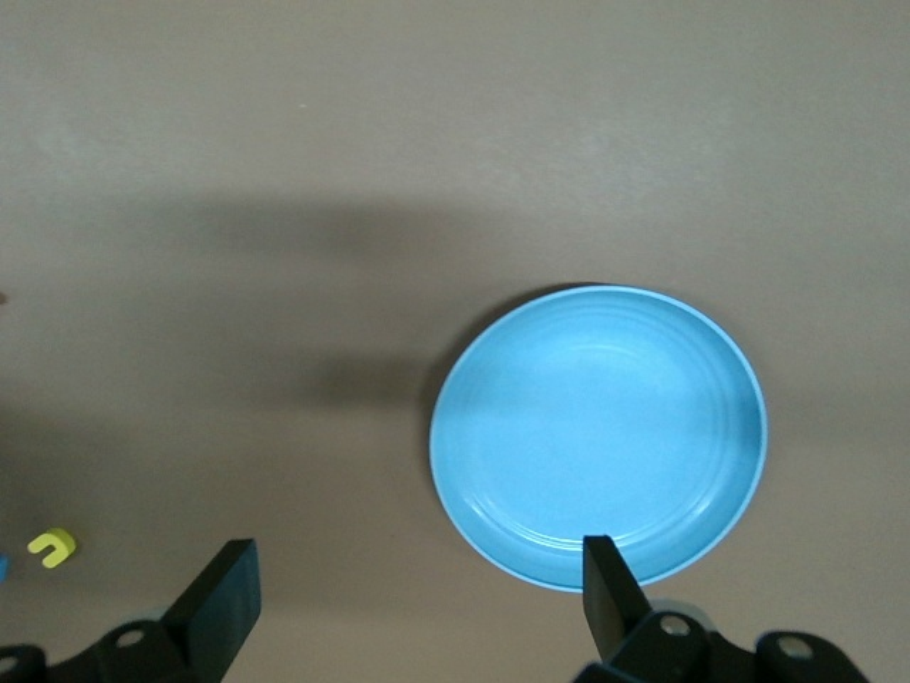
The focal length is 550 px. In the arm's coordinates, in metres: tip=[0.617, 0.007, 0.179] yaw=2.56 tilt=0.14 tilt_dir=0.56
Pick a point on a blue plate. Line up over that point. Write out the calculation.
Blue plate: at (602, 411)
Where the gripper would land: (452, 381)
Gap right in the image: about 0.091 m
Gap up in the image: about -0.027 m
Image right, in the arm's axes = (cos(yaw), sin(yaw)) = (cos(2.56), sin(2.56)) = (-0.836, 0.549)
Image up, in the arm's axes = (-sin(yaw), cos(yaw)) = (-0.549, -0.836)
Move = gap right * image right + gap up * image up = 0.091 * (-0.836, 0.549) + (-0.027) * (-0.549, -0.836) = (-0.061, 0.073) m
Target = tip + move = (0.617, 0.007) + (-0.061, 0.073) = (0.556, 0.080) m
Distance to move = sqrt((-0.061)^2 + 0.073^2) = 0.095 m
Lined up already (within 0.02 m)? 0.095 >= 0.02, so no
